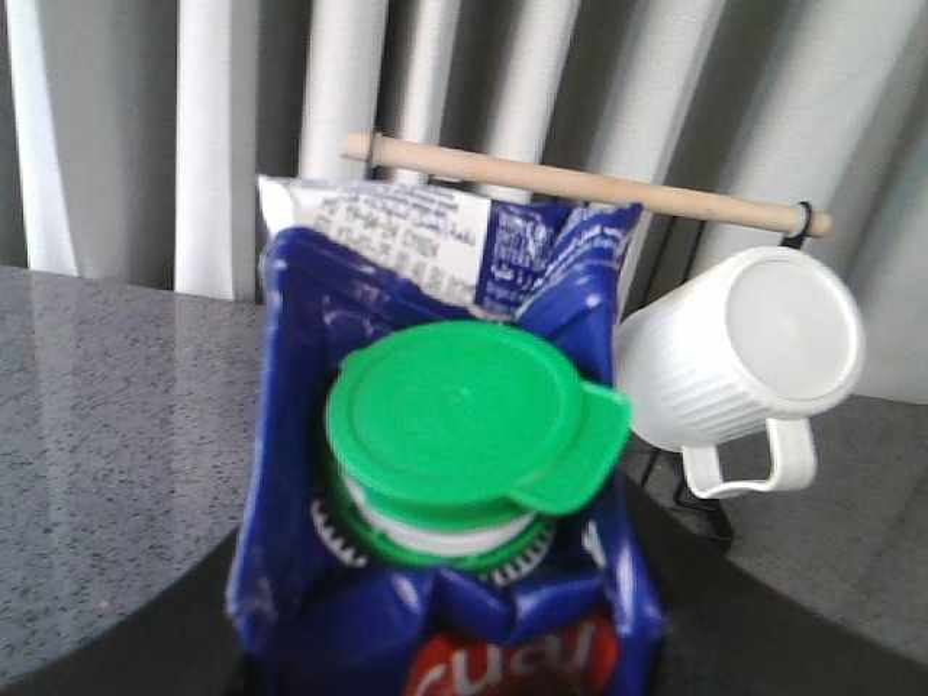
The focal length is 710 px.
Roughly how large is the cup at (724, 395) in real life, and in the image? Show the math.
Actual size ≈ 11.3 cm
Edges: (648, 441), (859, 317)
Size in pixels = √((859 - 648)² + (441 - 317)²) = 245 px
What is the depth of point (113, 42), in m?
0.464
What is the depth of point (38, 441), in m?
0.376
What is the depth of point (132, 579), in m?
0.311
